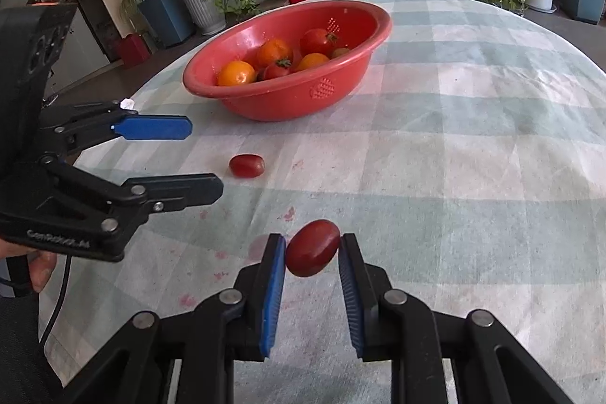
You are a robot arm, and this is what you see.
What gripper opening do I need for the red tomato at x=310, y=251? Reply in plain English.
The width across the red tomato at x=310, y=251 works out to 1.8 centimeters.
